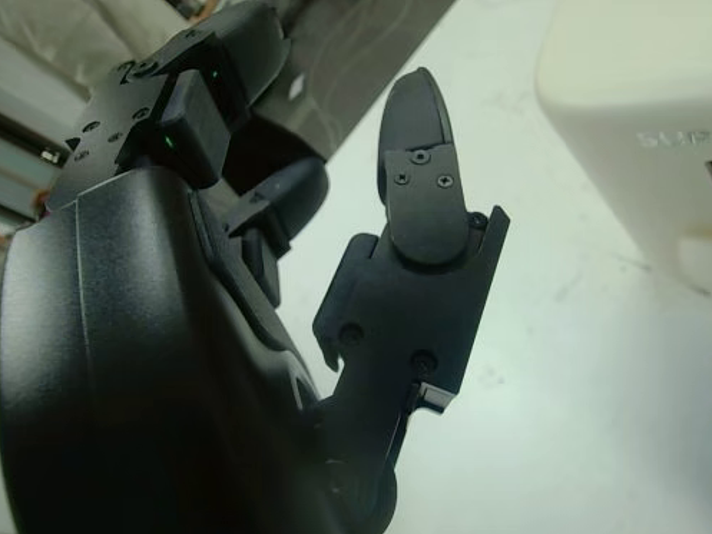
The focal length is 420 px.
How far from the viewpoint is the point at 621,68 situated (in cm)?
14.2

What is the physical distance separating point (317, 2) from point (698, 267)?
2.96 m

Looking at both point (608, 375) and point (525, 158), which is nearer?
point (608, 375)

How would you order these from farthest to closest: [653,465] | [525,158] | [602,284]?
[525,158] → [602,284] → [653,465]

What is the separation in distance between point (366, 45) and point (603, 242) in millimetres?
1989

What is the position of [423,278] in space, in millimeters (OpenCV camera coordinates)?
(12, 2, 81)

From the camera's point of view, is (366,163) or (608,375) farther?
(366,163)

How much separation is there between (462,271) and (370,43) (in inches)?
84.23

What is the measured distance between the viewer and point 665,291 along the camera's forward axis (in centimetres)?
24.6

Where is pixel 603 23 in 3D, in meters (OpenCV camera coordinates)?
(0.084, -0.083, 0.152)

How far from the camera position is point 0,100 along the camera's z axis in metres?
2.75

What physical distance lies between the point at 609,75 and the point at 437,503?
255mm

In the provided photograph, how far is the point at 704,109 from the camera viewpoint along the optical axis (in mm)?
124

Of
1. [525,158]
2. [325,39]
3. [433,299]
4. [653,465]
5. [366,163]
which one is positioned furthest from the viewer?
[325,39]

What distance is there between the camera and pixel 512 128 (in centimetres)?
36.5

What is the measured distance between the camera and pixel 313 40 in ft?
7.96

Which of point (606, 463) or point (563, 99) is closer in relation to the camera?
point (563, 99)

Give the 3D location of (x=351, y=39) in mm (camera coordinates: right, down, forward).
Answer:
(-24, -1107, 2111)

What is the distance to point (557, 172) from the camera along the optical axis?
32.1cm

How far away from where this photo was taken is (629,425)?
23.0 centimetres

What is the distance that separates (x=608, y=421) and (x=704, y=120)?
171 mm

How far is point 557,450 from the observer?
0.809 ft

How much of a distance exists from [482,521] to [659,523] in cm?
9.0
